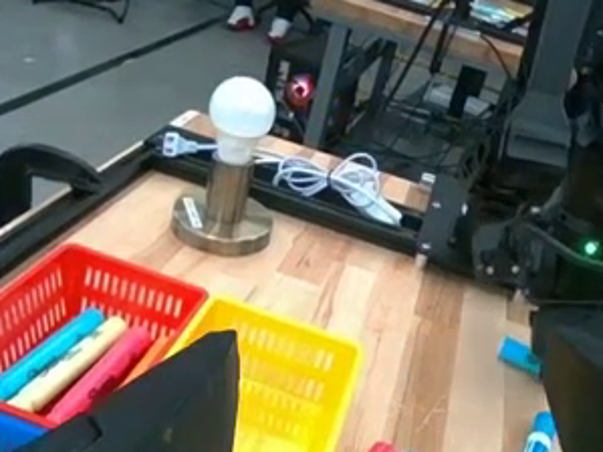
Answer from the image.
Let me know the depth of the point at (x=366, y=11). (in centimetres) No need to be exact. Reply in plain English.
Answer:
In this image, the depth of the point at (x=366, y=11) is roughly 185 cm.
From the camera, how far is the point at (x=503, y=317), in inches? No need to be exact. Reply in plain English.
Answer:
Seen from the camera, the point at (x=503, y=317) lies at a depth of 24 in.
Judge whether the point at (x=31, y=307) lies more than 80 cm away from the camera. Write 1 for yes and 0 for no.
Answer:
0
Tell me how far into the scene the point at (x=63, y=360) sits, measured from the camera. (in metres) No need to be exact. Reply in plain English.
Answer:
The point at (x=63, y=360) appears at a camera distance of 0.44 m.
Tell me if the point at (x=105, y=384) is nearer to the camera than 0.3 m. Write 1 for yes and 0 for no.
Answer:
0
